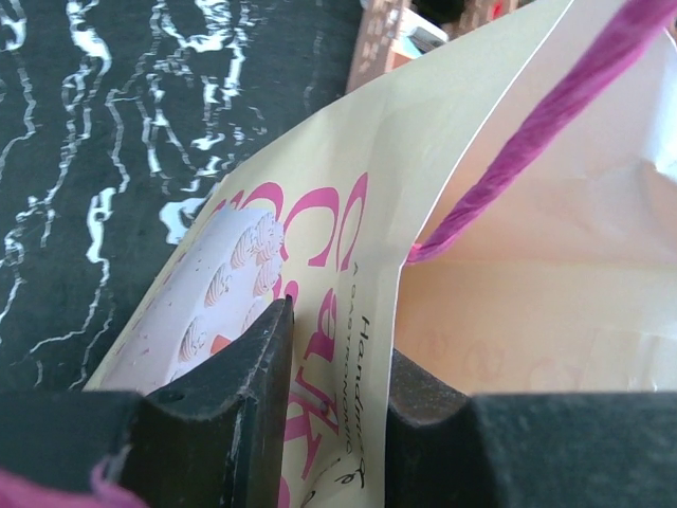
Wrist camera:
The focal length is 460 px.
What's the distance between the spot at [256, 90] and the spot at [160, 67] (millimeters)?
71mm
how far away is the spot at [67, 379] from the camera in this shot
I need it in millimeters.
289mm
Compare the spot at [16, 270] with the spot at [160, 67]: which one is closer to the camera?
the spot at [16, 270]
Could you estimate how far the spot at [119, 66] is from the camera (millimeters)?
319mm
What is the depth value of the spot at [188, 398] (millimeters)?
73mm
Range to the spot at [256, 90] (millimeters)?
351mm
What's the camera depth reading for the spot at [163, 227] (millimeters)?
318mm
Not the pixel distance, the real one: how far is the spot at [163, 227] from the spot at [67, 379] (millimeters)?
118mm
